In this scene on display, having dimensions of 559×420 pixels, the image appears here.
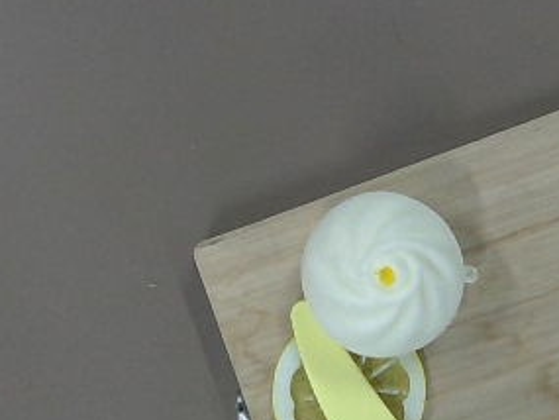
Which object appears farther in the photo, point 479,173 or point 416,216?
point 479,173

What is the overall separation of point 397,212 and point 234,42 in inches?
4.12

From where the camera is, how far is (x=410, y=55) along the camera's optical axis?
36.2 cm

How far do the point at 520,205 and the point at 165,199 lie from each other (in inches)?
5.57

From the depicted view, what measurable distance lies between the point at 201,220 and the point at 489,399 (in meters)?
0.132

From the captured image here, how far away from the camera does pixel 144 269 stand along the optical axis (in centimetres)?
37.7

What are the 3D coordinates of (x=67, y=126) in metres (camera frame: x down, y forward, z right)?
(-0.035, 0.379, -0.087)

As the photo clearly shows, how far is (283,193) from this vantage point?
1.212 ft

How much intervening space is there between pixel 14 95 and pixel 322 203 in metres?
0.137

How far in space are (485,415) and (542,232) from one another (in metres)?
0.072

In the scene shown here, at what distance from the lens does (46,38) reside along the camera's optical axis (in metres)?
0.380

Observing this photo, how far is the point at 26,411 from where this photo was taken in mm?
383

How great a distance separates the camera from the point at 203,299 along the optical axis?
374 millimetres

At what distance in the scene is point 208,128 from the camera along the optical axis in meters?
0.373

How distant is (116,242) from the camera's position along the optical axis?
0.378m

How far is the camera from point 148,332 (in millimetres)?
377

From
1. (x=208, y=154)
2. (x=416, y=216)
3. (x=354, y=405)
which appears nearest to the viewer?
(x=416, y=216)

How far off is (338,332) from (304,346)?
26mm

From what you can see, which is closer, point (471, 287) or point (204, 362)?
point (471, 287)

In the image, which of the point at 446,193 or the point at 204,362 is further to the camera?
the point at 204,362

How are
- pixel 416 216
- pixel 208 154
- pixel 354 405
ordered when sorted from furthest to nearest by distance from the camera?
1. pixel 208 154
2. pixel 354 405
3. pixel 416 216

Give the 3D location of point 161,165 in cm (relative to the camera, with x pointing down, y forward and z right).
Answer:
(-1.8, 37.5, -4.8)

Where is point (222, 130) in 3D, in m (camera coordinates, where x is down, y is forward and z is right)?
(-0.032, 0.372, -0.023)
